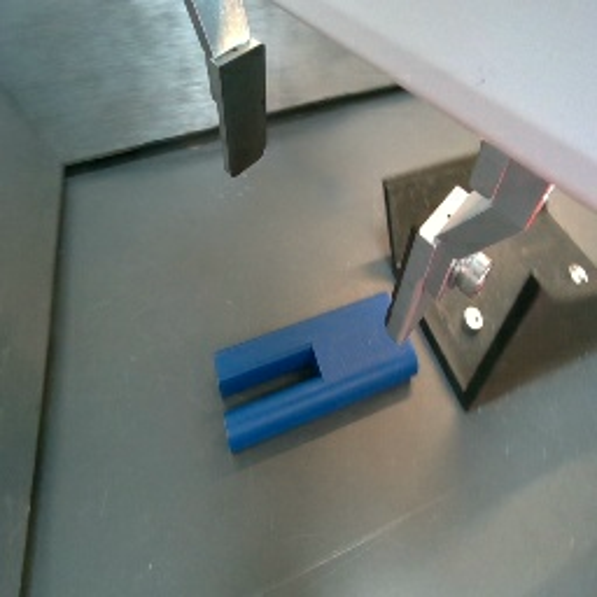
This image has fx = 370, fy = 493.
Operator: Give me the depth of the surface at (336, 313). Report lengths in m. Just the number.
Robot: 0.199
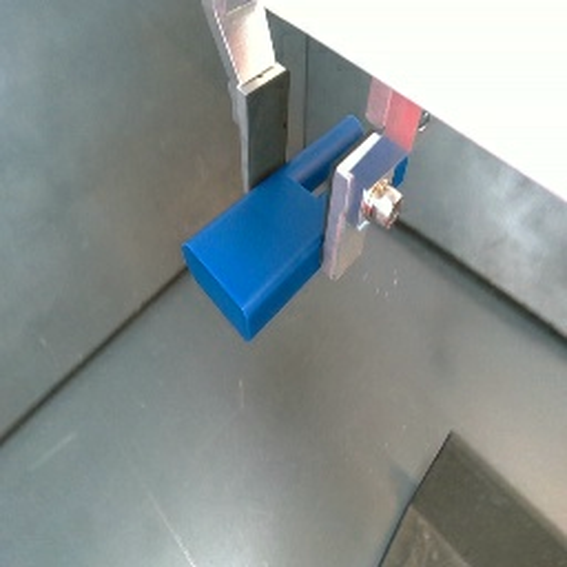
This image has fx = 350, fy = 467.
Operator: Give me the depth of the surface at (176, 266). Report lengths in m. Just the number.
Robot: 0.279
